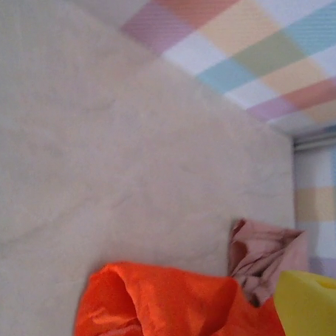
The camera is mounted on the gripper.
the orange shorts at (168,309) less than 10 centimetres from the end effector fingertips
(Y/N)
N
